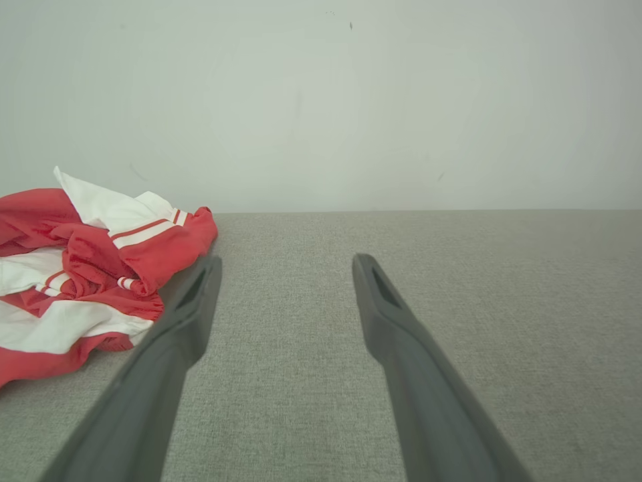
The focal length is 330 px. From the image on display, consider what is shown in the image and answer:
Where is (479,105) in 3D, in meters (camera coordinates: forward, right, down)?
(0.587, 0.269, -0.231)

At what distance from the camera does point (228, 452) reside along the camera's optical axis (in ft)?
0.618

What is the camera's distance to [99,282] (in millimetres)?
258

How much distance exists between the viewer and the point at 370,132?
0.591m

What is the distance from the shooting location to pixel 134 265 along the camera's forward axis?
248 mm

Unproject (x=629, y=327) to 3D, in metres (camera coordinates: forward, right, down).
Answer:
(0.286, 0.260, 0.073)

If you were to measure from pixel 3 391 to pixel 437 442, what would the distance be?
1.026ft

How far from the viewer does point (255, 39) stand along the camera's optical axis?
20.10 inches

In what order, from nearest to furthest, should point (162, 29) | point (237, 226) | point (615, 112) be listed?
point (237, 226) → point (162, 29) → point (615, 112)

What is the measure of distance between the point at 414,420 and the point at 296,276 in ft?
0.852

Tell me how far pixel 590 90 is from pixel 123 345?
784 millimetres

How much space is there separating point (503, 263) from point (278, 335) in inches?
9.93

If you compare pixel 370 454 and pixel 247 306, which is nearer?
pixel 370 454

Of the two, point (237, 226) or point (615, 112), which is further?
point (615, 112)

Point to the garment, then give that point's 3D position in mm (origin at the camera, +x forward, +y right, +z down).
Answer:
(62, 288), at (241, -215, 40)

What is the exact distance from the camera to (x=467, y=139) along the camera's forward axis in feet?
2.008

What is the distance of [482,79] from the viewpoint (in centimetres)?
56.8

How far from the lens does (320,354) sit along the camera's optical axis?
0.249 metres
